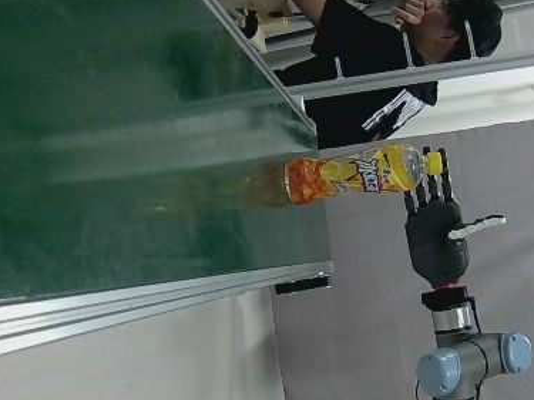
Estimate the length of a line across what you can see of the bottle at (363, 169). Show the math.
Actual span ≈ 6.0 cm
Edges: (361, 152), (366, 191)
Apparent span = √((366 − 361)² + (191 − 152)²) = 39 px
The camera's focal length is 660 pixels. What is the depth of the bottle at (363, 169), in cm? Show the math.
Depth = focal length × actual span / apparent span = 660 × 6.0 / 39 = 101.5 cm
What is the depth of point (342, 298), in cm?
159.8
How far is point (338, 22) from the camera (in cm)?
165.4
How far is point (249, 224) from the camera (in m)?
0.671
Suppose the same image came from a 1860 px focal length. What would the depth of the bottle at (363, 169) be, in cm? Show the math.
Depth = focal length × actual span / apparent span = 1860 × 6.0 / 39 = 286.2 cm
